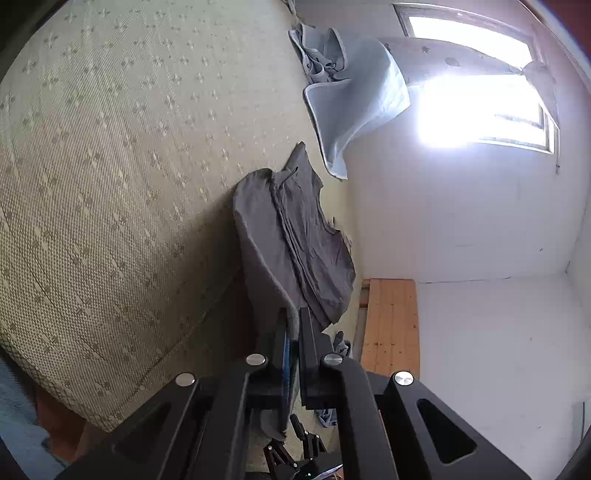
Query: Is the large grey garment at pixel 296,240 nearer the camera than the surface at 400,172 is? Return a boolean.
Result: true
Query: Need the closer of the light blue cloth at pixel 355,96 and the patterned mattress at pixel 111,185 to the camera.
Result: The patterned mattress is nearer.
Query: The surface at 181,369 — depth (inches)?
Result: About 8.6 in from the camera.
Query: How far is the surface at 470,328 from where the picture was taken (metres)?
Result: Roughly 1.262 m from the viewpoint.
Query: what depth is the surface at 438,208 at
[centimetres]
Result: Roughly 131.5 cm.
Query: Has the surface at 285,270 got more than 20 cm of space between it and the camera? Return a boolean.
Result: true
